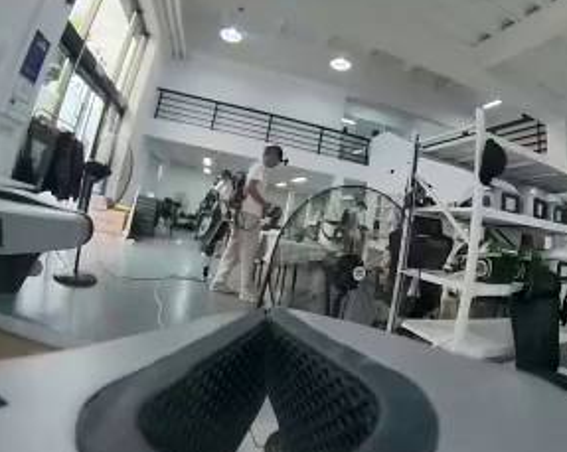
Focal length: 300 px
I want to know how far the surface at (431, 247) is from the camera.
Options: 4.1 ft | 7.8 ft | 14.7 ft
7.8 ft

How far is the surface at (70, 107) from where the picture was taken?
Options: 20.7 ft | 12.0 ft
12.0 ft

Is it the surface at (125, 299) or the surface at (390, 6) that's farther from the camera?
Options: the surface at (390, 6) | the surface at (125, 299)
the surface at (125, 299)

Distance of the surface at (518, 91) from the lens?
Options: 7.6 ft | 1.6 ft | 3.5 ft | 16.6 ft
7.6 ft

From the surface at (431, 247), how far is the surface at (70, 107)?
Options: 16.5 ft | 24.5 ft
16.5 ft

